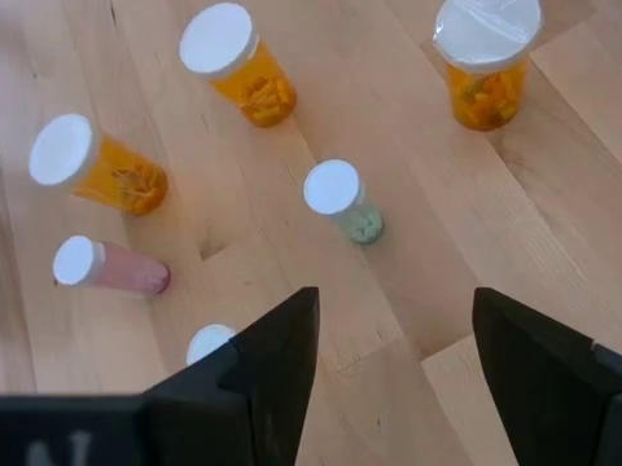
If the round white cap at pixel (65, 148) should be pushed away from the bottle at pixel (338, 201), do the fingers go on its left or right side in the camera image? Right
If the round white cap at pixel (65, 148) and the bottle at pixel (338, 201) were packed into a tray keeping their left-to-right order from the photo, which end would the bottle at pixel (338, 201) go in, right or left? Right
